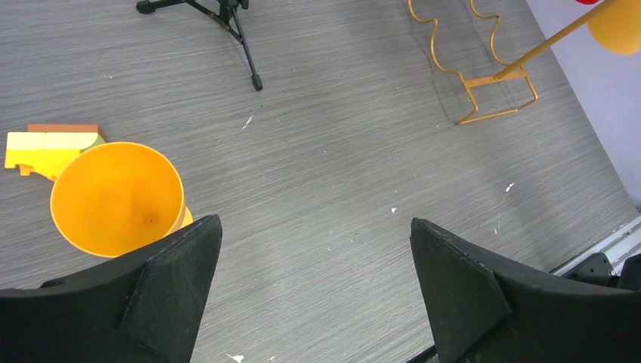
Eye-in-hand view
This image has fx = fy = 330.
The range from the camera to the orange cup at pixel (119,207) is 11.8 inches.
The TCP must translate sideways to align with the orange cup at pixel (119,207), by 7.2 inches to the left.
